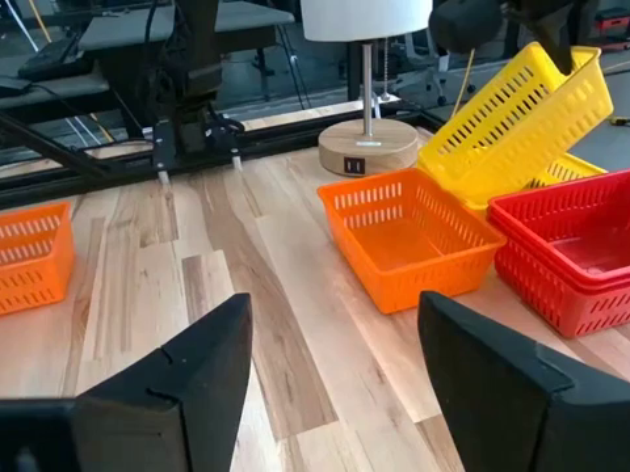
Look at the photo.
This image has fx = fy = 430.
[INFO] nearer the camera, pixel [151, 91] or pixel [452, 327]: pixel [452, 327]
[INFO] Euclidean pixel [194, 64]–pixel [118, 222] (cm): 22.1
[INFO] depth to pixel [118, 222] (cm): 51.2
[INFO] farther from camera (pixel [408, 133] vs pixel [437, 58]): pixel [437, 58]
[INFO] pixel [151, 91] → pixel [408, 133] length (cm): 36.0
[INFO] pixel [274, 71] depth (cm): 341.7
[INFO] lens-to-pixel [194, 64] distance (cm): 54.0
